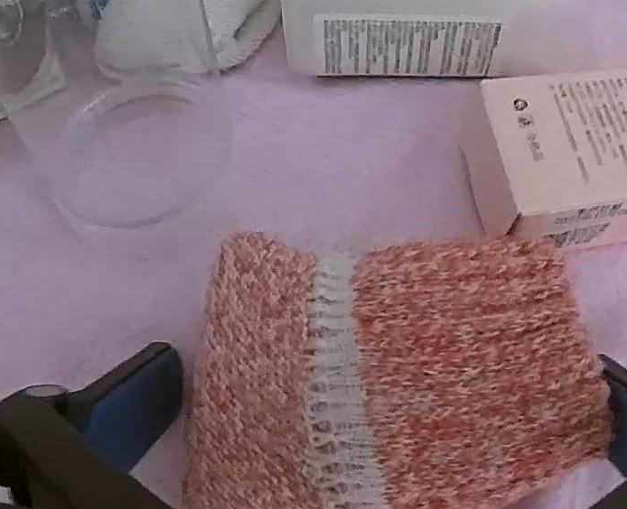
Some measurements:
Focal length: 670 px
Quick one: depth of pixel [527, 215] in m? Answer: 0.144 m from the camera.
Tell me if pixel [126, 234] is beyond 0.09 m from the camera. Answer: yes
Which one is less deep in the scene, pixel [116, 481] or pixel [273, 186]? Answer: Pixel [116, 481], I think.
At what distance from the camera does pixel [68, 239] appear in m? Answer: Maybe 0.179 m.
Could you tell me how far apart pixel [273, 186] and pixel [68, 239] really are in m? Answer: About 0.059 m.
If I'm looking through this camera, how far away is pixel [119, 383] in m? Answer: Approximately 0.117 m.
